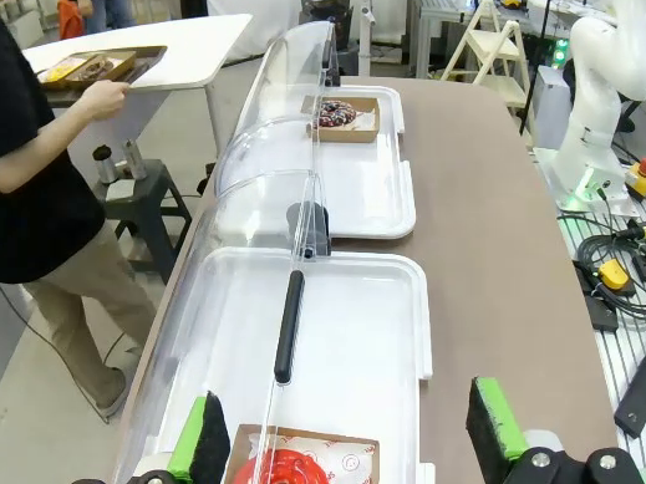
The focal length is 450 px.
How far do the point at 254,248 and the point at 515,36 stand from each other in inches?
68.18

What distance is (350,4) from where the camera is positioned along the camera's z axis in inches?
104.45

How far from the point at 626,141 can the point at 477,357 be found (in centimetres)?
273.4

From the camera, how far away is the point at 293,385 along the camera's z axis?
49.4 centimetres

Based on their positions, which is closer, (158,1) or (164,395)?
(164,395)

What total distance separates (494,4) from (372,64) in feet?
3.953

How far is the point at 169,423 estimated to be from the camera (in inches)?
17.44

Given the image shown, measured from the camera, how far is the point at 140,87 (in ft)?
3.572

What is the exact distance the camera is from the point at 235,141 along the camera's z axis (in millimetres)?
589

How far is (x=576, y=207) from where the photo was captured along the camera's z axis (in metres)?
0.907

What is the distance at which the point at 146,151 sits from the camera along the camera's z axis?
2359 mm

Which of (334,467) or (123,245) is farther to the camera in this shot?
(123,245)

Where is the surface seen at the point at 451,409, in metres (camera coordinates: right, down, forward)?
(0.146, 0.187, 0.471)

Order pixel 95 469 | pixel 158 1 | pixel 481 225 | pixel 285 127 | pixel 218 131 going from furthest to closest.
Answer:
pixel 158 1 > pixel 218 131 > pixel 95 469 > pixel 481 225 > pixel 285 127

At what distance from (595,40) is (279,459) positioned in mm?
919

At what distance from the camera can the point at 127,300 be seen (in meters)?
1.029

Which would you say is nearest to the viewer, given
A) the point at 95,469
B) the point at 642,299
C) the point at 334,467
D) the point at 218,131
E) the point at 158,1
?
the point at 334,467

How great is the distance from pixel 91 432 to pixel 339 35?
7.372 ft

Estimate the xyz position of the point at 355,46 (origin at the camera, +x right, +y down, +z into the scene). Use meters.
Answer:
(0.187, -1.092, 2.363)

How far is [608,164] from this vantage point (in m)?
0.869

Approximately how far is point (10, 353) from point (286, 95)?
1.605m

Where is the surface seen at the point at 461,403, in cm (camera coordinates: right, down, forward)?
(15.9, 18.2, 47.5)

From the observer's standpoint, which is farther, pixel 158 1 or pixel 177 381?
pixel 158 1
